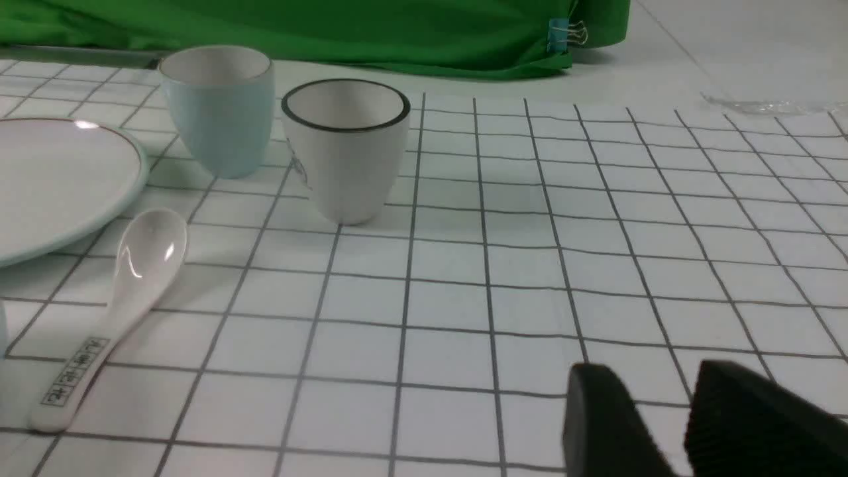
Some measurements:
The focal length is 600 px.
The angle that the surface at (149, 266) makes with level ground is 23 degrees.
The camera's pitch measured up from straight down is 54 degrees.
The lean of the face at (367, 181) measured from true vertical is 15 degrees.
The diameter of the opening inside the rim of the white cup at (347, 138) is 0.07 m.
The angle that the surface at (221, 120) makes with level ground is 81 degrees.
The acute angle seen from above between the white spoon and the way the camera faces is 9 degrees.
